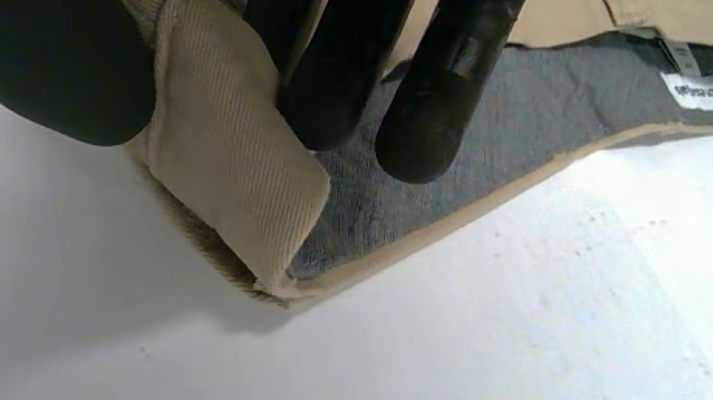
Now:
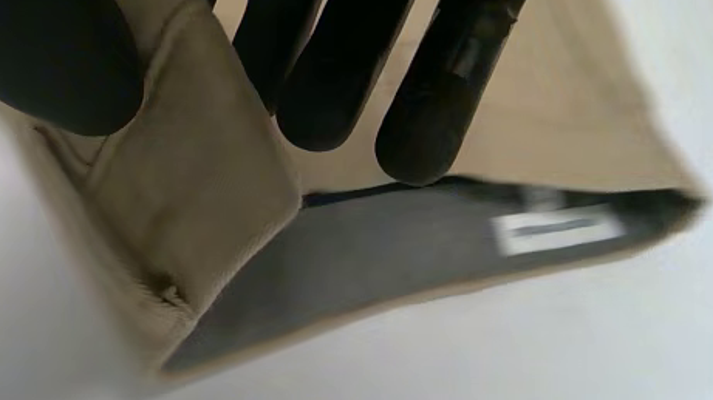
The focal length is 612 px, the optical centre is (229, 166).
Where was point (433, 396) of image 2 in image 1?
out of view
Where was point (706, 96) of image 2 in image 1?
out of view
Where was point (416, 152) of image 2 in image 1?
on the gripper
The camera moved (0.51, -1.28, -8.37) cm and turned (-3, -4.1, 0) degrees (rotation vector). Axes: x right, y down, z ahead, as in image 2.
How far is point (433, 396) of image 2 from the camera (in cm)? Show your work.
Match in image 1: out of view, so can't triangulate
Depth ~ 21.7 cm
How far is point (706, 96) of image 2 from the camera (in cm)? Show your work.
Match in image 1: out of view, so can't triangulate
Depth ~ 36.9 cm
